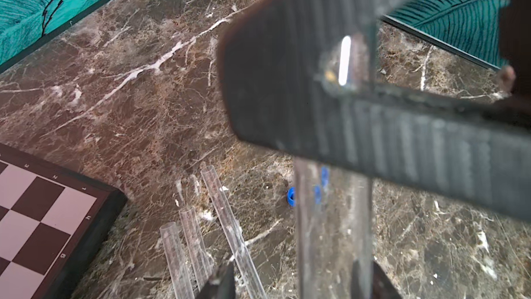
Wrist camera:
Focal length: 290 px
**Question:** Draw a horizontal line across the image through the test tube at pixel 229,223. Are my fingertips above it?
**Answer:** No.

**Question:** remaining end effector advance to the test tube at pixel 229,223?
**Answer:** Still 15.7 centimeters.

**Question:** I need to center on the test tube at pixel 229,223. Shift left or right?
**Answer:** It's left for the test tube at pixel 229,223.

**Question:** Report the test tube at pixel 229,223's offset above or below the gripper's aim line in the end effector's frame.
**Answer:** It's 14.6 centimeters down in the gripper's frame.

